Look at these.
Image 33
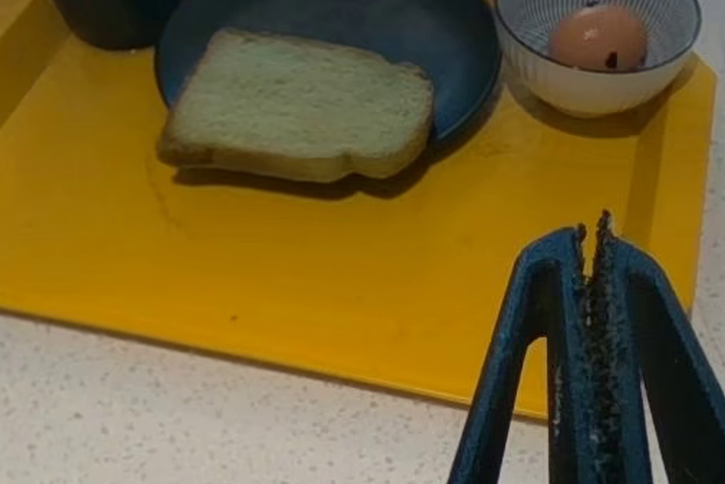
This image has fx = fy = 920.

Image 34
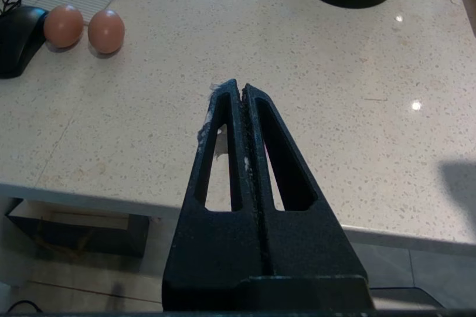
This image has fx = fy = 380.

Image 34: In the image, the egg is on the left.
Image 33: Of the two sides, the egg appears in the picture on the right.
